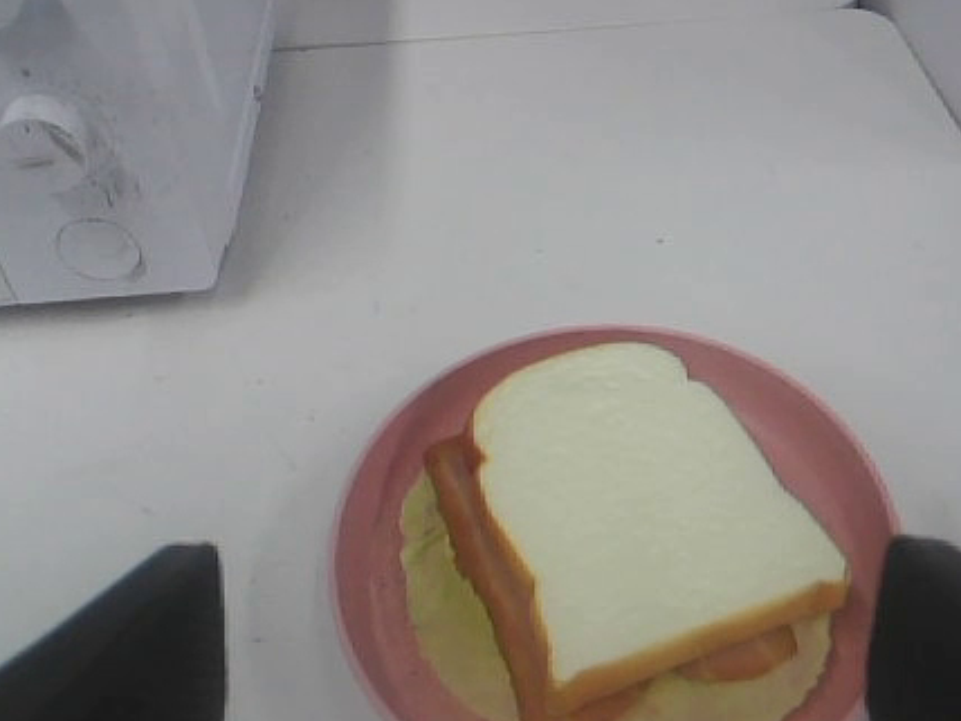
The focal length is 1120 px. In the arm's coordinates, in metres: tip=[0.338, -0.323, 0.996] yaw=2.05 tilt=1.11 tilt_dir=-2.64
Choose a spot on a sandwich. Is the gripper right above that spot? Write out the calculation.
Sandwich: at (605, 528)
Where the gripper would land: below the image
Gap right in the image ≈ 0.017 m
Gap up in the image ≈ 0.150 m
Image right, in the arm's axes = (cos(yaw), sin(yaw)) = (cos(2.05), sin(2.05)) = (-0.461, 0.887)
Image up, in the arm's axes = (-sin(yaw), cos(yaw)) = (-0.887, -0.461)
Move = gap right × image right + gap up × image up = 0.017 × (-0.461, 0.887) + 0.150 × (-0.887, -0.461) = (-0.141, -0.054) m
Target = tip + move = (0.338, -0.323) + (-0.141, -0.054) = (0.197, -0.377) m
Distance to move = √((-0.141)² + (-0.054)²) = 0.151 m
Lined up (within 0.02 m)? 0.151 ≥ 0.02, so no
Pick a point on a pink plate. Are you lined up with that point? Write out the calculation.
Pink plate: at (804, 441)
Where the gripper would land: below the image
Gap right in the image ≈ 0.102 m
Gap up in the image ≈ 0.211 m
Image right, in the arm's axes = (cos(yaw), sin(yaw)) = (cos(2.05), sin(2.05)) = (-0.461, 0.887)
Image up, in the arm's axes = (-sin(yaw), cos(yaw)) = (-0.887, -0.461)
Move = gap right × image right + gap up × image up = 0.102 × (-0.461, 0.887) + 0.211 × (-0.887, -0.461) = (-0.234, -0.007) m
Target = tip + move = (0.338, -0.323) + (-0.234, -0.007) = (0.104, -0.330) m
Distance to move = √((-0.234)² + (-0.007)²) = 0.234 m
Lined up (within 0.02 m)? 0.234 ≥ 0.02, so no
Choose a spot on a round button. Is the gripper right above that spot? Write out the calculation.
Round button: at (102, 250)
Where the gripper would land: below the image
Gap right in the image ≈ -0.202 m
Gap up in the image ≈ 0.316 m
Image right, in the arm's axes = (cos(yaw), sin(yaw)) = (cos(2.05), sin(2.05)) = (-0.461, 0.887)
Image up, in the arm's axes = (-sin(yaw), cos(yaw)) = (-0.887, -0.461)
Move = gap right × image right + gap up × image up = -0.202 × (-0.461, 0.887) + 0.316 × (-0.887, -0.461) = (-0.187, -0.325) m
Target = tip + move = (0.338, -0.323) + (-0.187, -0.325) = (0.151, -0.648) m
Distance to move = √((-0.187)² + (-0.325)²) = 0.375 m
Lined up (within 0.02 m)? 0.375 ≥ 0.02, so no
